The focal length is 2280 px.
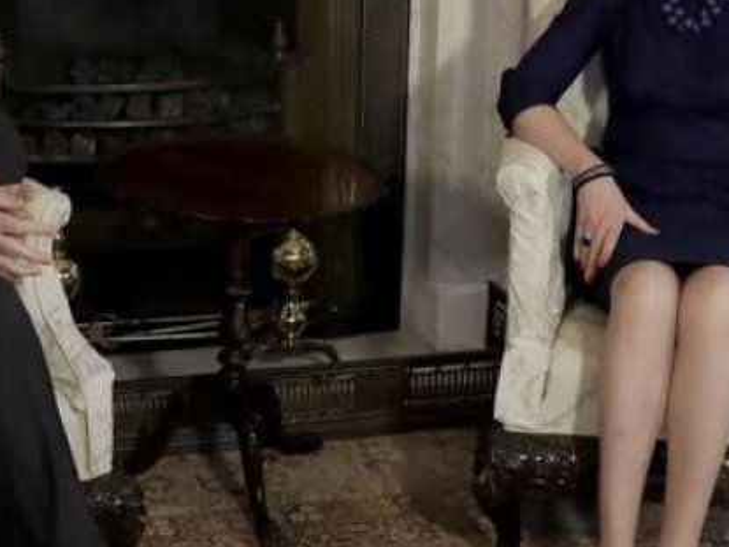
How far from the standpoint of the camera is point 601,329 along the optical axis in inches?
121

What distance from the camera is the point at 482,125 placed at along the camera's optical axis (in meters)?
4.10

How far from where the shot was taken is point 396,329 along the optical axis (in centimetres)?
431

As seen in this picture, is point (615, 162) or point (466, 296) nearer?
point (615, 162)

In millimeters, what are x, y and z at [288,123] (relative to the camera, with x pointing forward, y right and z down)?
(4181, -139, -274)

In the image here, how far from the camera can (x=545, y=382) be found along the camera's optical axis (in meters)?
3.04

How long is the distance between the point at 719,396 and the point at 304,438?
0.98m

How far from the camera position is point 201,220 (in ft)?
10.7

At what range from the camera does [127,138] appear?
13.5 ft

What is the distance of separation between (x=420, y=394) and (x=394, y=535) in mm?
483

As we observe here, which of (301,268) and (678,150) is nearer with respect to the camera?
(678,150)

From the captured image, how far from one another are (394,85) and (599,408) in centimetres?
128

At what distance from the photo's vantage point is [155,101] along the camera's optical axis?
13.6 ft

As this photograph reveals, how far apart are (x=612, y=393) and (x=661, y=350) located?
0.08 m

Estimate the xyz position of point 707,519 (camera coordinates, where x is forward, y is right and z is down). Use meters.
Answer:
(3.47, 0.52, 0.37)

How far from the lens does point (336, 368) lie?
3779 mm

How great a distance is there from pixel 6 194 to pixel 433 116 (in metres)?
1.59

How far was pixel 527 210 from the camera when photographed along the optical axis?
307 centimetres

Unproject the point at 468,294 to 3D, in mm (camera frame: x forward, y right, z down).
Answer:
(4163, 188, 39)

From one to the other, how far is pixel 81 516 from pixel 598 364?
836 mm

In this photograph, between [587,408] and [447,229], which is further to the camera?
[447,229]
